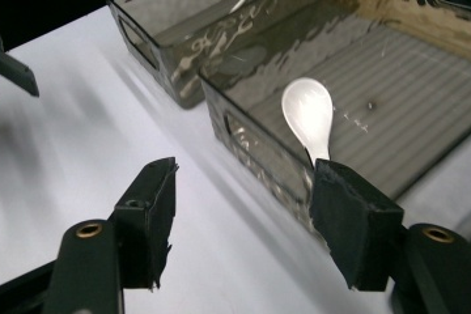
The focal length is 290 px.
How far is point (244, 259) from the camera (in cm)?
20.2
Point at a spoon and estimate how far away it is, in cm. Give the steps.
Pixel: (309, 114)
Edges: (292, 129), (332, 109)
Apparent span = √((332 - 292)² + (129 - 109)²) = 45 px
Physical span ≈ 4.0 cm
Distance from the camera = focal length × physical span / apparent span = 290 × 4.0 / 45 = 25.8 cm
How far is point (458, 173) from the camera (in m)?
0.21
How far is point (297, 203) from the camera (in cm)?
19.1
